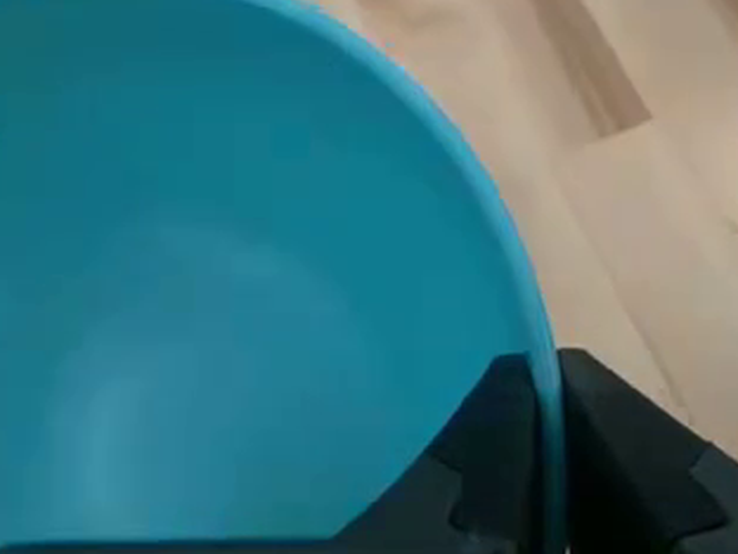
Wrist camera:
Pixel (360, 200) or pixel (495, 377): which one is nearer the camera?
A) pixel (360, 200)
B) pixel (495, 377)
B
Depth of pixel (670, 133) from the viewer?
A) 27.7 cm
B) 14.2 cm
A
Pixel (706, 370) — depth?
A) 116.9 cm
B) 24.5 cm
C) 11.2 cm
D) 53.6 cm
B
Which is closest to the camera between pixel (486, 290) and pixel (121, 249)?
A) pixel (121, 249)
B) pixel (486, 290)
B
